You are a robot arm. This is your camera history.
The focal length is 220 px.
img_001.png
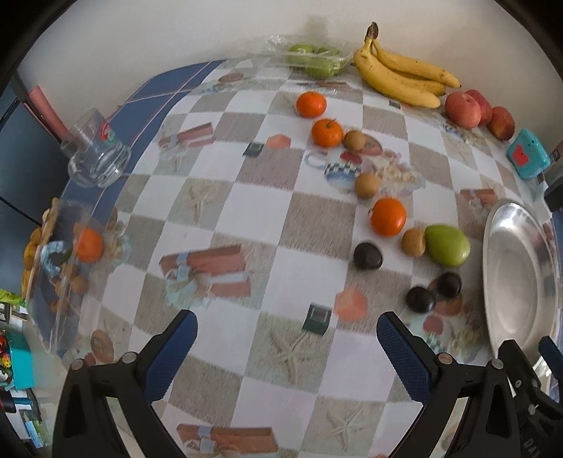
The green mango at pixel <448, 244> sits 15.8 cm from the camera.
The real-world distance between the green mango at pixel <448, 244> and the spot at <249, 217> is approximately 19.4 cm.
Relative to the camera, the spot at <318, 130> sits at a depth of 21.6 cm.
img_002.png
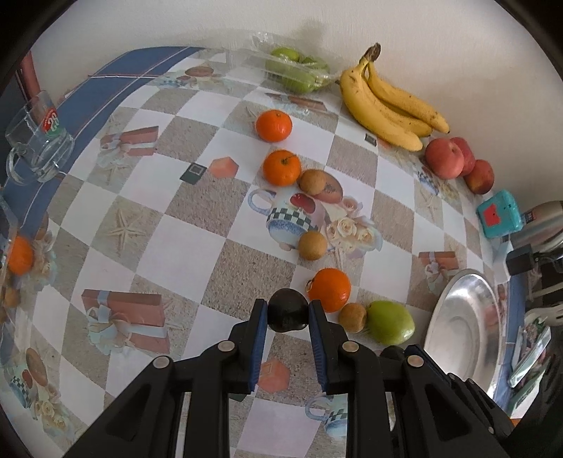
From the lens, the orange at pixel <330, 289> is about 16.0 cm away.
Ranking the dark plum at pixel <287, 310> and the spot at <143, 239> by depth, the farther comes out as the spot at <143, 239>.
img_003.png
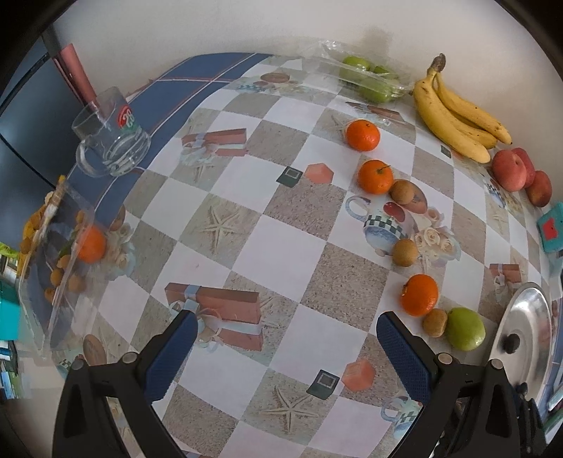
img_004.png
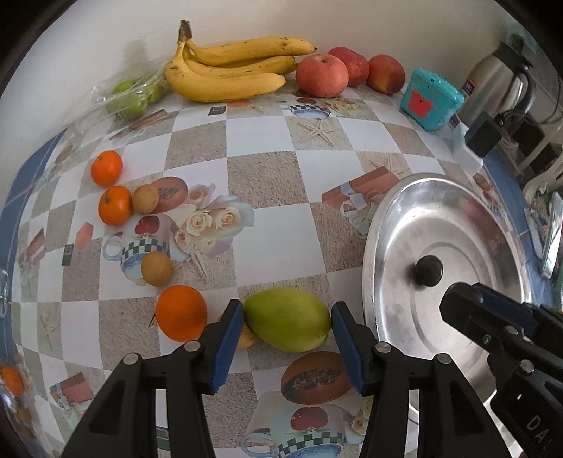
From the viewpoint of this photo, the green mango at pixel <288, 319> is 11.3 cm away.
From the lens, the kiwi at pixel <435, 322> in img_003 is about 15.0 cm away.
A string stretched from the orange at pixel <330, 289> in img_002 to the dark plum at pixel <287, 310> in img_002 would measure 5.3 cm.
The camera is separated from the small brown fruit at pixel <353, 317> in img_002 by 16.9 cm.
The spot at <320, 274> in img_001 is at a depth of 18.9 cm.
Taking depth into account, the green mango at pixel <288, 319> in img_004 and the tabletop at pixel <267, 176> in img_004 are 12.7 cm apart.
